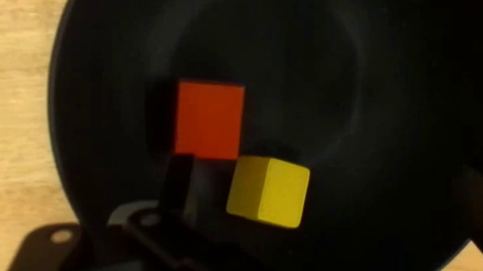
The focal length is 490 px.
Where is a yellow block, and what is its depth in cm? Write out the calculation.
Position in the image: (269, 193)
Opposite edges: (232, 182), (305, 199)
Apparent size = sqrt((305 - 232)**2 + (199 - 182)**2) = 75 px
True size ~ 3.4 cm
Depth = focal length * true size / apparent size = 490 * 3.4 / 75 = 22.2 cm
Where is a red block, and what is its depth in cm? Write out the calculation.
Position in the image: (211, 120)
Opposite edges: (204, 158), (211, 83)
Apparent size = sqrt((211 - 204)**2 + (158 - 83)**2) = 75 px
True size ~ 3.2 cm
Depth = focal length * true size / apparent size = 490 * 3.2 / 75 = 20.9 cm
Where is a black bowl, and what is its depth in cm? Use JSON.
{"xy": [279, 44], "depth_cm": 22.0}
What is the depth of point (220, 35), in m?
0.214
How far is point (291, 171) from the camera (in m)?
0.213
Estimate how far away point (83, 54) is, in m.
0.159
